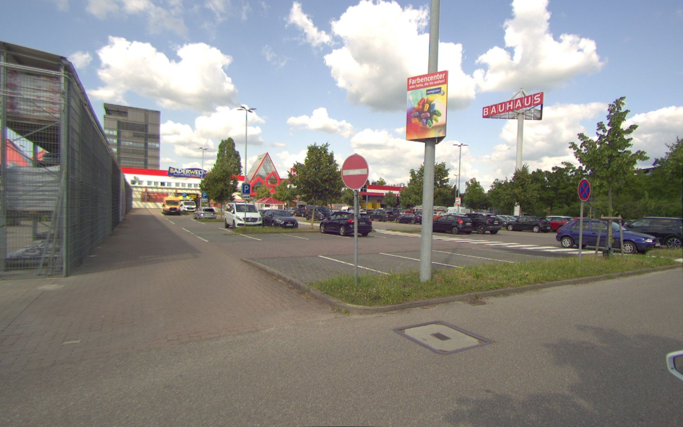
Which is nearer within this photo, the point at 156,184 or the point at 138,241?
the point at 138,241

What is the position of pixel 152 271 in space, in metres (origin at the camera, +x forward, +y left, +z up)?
(7.83, 4.29, -1.19)

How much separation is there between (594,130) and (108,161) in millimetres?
22243

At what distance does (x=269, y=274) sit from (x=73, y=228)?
201 inches

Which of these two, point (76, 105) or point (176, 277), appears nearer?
point (176, 277)

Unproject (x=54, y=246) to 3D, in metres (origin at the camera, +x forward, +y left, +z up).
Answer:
(7.93, 6.55, -0.65)

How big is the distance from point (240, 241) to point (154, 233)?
5954 mm

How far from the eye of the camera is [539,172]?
39841 millimetres

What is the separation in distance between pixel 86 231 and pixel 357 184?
375 inches

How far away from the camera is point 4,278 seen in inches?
269

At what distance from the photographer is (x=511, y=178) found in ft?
123

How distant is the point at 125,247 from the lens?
1201 cm

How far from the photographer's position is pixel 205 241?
14.8 metres

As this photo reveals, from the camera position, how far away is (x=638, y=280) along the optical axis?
801 centimetres

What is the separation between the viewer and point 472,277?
7136 millimetres

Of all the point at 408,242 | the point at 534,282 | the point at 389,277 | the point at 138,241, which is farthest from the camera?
the point at 408,242

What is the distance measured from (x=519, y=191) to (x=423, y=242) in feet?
111

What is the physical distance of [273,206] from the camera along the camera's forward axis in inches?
1685

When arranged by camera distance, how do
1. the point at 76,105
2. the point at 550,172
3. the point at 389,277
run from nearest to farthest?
1. the point at 389,277
2. the point at 76,105
3. the point at 550,172

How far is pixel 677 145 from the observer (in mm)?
15633

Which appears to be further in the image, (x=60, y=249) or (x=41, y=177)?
(x=41, y=177)

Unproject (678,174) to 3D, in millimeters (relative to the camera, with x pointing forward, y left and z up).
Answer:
(15673, -14987, 1778)

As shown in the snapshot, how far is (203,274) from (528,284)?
6873 millimetres
